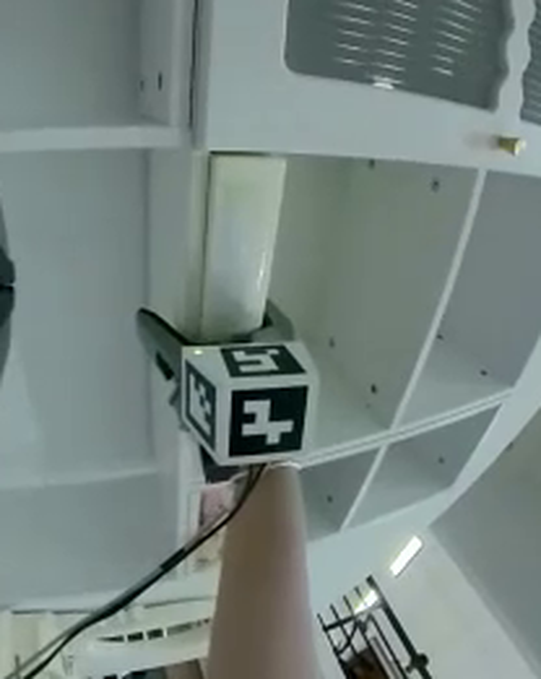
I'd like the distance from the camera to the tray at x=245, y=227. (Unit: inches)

12.0

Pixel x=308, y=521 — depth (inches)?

29.8

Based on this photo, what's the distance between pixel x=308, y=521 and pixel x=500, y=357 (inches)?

18.8

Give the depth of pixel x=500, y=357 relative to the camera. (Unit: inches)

28.1

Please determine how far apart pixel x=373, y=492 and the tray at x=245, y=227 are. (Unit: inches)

28.0

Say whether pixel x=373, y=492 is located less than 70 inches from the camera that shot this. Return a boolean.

True

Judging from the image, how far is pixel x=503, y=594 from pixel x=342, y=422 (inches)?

209.1

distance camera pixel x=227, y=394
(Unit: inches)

9.8

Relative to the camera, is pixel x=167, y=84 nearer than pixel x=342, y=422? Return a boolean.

True

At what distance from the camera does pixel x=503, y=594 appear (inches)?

162.1

